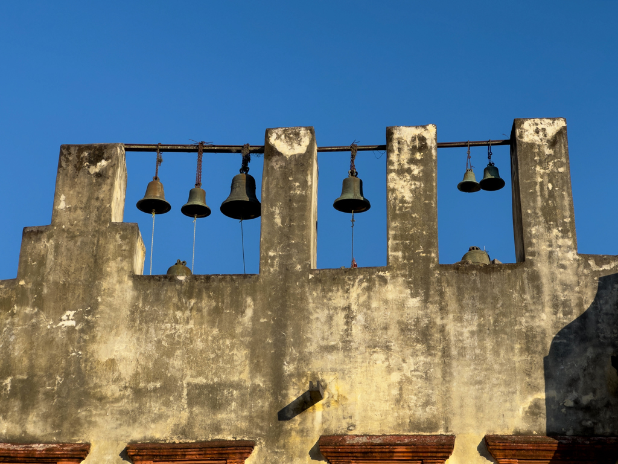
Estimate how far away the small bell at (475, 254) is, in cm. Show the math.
Edge pixels: (462, 257), (490, 263)
Physical size ≈ 40.7 cm
Size in pixels = √((490 − 462)² + (263 − 257)²) = 29 px
Focal length ≈ 890 px
Depth = focal length × physical size / size in pixels = 890 × 40.7 / 29 = 1249.1 cm
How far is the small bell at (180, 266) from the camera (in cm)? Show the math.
Edge pixels: (166, 272), (191, 272)
Physical size ≈ 36.0 cm
Size in pixels = 191 − 166 = 25 px
Depth = focal length × physical size / size in pixels = 890 × 36.0 / 25 = 1281.6 cm
